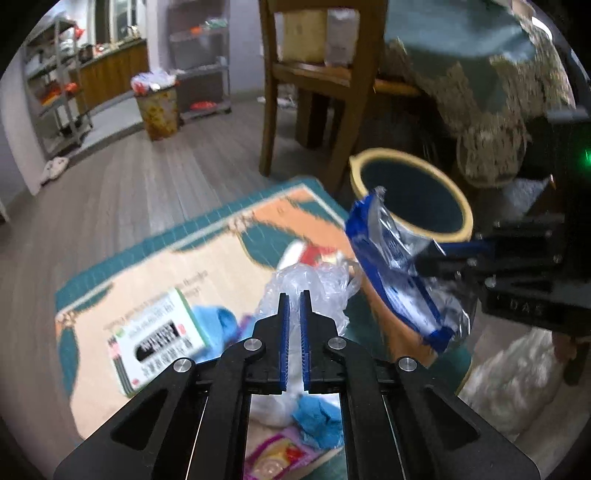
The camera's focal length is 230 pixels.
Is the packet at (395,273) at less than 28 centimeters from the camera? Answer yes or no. Yes.
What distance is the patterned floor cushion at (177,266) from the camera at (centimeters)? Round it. 28 centimeters.
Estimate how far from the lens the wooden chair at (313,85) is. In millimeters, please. 423 millimeters.
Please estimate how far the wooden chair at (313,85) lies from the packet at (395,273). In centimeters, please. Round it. 46 centimeters.
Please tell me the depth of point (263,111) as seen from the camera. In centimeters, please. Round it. 123 centimeters.
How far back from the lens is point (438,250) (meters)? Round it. 0.14 meters.
